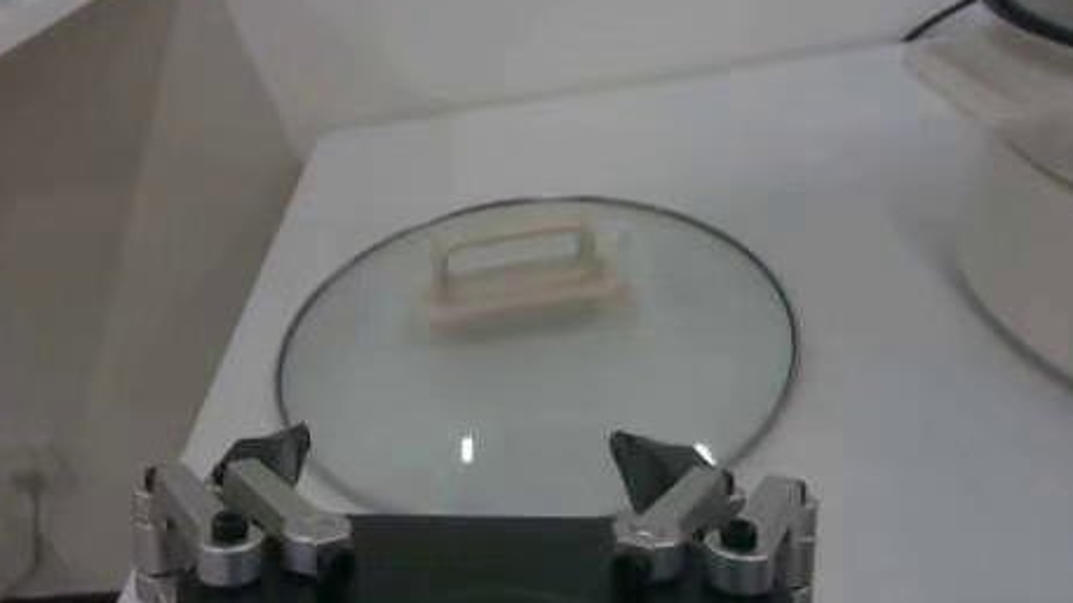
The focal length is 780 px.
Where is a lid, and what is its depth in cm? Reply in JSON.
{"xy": [541, 324], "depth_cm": 43.6}
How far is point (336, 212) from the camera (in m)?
0.597
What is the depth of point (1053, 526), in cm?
28.4
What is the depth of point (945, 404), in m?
0.339
